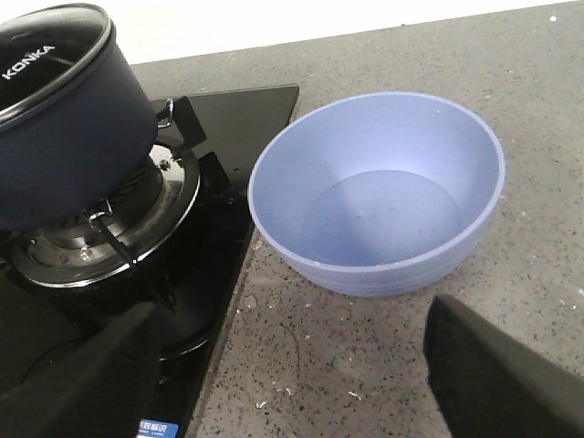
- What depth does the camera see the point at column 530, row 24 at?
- 44.9 centimeters.
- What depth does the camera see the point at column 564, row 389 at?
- 7.2 centimeters.
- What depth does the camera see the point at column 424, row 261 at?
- 21.2 centimeters.
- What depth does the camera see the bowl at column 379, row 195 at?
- 32.5 centimeters.
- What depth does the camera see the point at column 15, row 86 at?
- 27.0 centimeters.
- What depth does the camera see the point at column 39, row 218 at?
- 30.7 centimeters.
